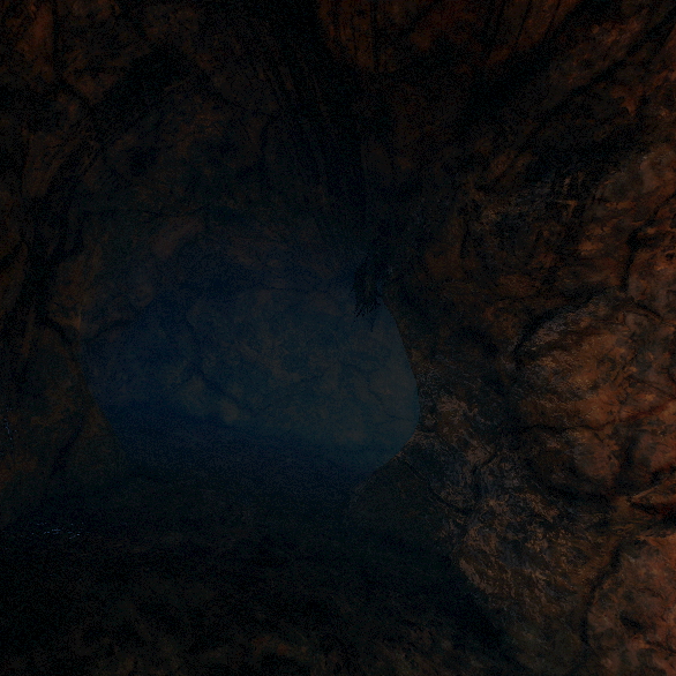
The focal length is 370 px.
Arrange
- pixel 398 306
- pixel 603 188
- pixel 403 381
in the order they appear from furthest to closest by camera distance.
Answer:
1. pixel 403 381
2. pixel 398 306
3. pixel 603 188

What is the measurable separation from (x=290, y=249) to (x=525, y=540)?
7061 millimetres

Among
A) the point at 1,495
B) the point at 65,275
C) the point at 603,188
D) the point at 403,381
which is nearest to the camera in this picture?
the point at 603,188

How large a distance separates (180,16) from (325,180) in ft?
10.2

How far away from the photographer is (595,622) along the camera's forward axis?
2882mm

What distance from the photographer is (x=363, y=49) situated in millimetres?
2982

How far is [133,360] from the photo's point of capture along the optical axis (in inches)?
371

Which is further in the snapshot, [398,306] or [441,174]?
[398,306]

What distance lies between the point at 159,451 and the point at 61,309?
126 inches

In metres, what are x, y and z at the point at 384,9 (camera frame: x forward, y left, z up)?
(2.67, -0.34, 2.38)

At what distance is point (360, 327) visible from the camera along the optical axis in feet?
38.0

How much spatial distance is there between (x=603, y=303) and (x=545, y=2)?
2.40 m

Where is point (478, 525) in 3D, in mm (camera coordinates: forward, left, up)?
(4102, -1552, -2077)

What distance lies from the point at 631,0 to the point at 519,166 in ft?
4.33

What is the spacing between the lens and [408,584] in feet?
11.8

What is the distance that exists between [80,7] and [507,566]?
5.71 metres

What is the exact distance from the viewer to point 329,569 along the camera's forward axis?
11.7 ft

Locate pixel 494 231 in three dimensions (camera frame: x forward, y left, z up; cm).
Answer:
(386, -164, 112)

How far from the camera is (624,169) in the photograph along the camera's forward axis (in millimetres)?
2928

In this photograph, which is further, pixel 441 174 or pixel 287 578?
pixel 441 174

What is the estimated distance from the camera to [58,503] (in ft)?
12.8

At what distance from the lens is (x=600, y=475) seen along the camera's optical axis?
10.8 feet

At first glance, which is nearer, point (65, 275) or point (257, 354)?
point (65, 275)
